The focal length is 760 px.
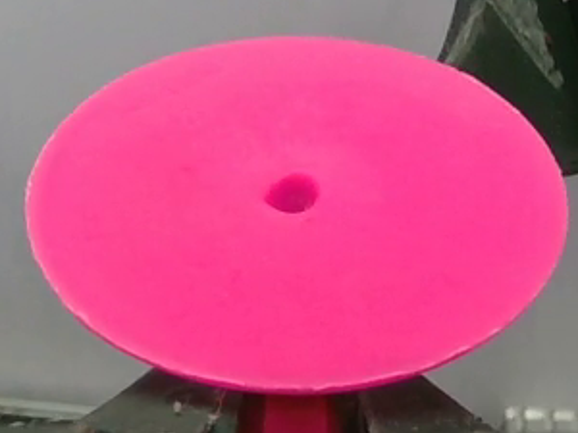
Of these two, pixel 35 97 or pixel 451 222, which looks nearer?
pixel 451 222

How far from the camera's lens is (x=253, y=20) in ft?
1.86

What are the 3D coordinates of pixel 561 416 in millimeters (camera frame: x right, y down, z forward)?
(277, 203, 759)

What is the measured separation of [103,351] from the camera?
784mm

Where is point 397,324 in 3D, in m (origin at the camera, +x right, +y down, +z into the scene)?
(0.013, 0.013, 0.091)

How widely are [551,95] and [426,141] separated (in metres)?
0.10

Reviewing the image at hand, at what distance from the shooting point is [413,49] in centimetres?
55.8

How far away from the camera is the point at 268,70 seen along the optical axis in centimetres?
12.6

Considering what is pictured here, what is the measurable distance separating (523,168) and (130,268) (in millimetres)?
57

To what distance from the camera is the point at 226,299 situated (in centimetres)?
9.3

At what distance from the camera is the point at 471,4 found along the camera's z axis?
192 millimetres

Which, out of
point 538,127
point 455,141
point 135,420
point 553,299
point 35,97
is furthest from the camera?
point 553,299

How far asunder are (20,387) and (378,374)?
82.9 cm

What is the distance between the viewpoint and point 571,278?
66.9 cm

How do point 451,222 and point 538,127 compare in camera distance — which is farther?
point 538,127

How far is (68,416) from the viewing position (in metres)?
0.80

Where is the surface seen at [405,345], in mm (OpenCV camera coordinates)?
(14, 15, 89)

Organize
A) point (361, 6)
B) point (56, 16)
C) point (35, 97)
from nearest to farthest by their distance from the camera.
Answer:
point (361, 6) < point (56, 16) < point (35, 97)

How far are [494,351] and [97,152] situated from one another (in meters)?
0.68

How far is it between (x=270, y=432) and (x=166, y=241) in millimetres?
30

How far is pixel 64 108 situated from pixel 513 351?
0.47 meters

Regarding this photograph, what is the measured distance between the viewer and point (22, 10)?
592 millimetres

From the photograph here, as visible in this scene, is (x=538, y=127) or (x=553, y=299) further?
(x=553, y=299)
